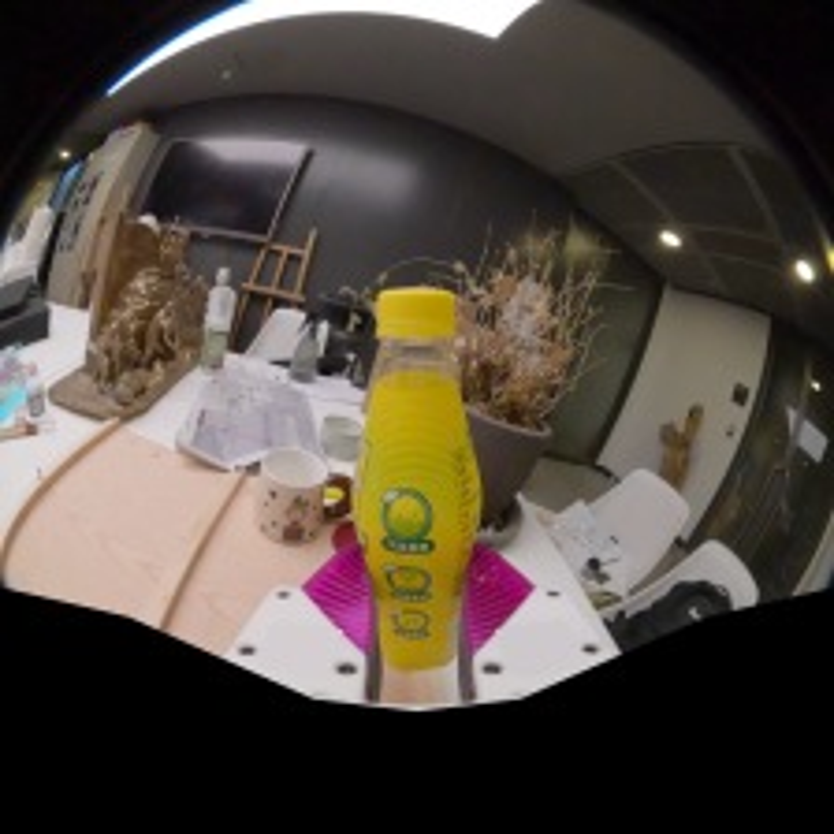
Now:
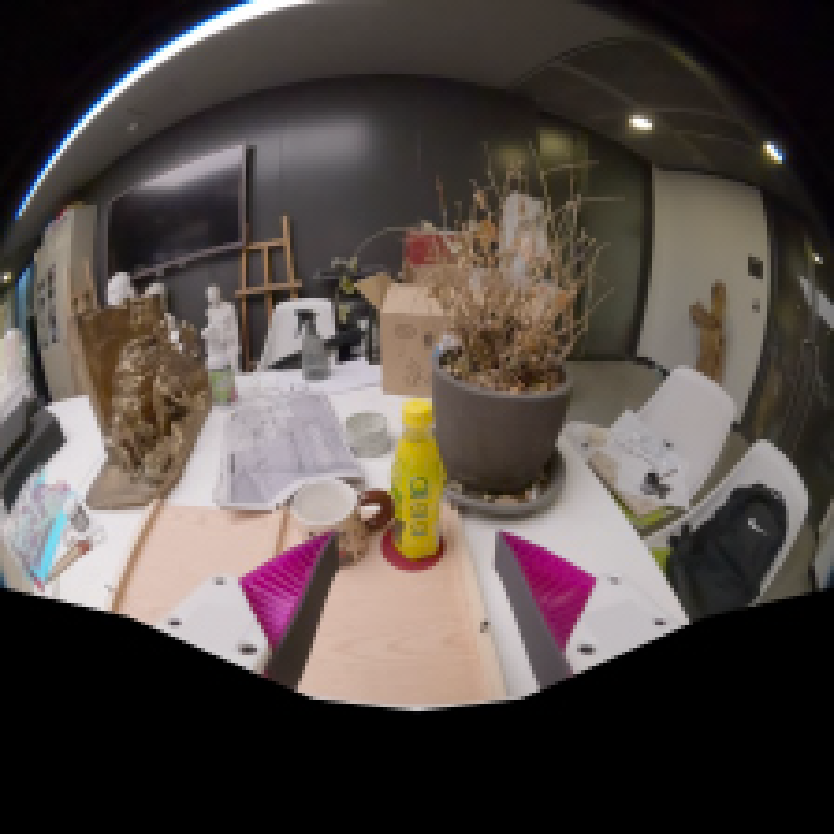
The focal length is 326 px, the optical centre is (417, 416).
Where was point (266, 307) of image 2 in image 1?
[264, 309]
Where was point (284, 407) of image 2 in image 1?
[264, 392]
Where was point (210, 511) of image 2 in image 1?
[166, 450]
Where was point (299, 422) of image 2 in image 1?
[276, 408]
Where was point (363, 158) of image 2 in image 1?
[404, 202]
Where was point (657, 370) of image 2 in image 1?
[613, 480]
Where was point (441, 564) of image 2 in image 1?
hidden
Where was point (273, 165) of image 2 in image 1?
[323, 177]
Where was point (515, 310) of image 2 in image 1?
[514, 359]
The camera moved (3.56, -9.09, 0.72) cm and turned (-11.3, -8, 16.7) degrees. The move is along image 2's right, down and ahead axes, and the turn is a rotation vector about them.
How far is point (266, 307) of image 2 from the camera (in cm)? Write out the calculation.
Same point in image 1: (264, 309)
Lens distortion: too large to triangulate
Depth ~ 223.5 cm
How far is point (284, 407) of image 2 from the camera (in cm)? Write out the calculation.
Same point in image 1: (264, 392)
Lens distortion: too large to triangulate
Depth ~ 76.6 cm
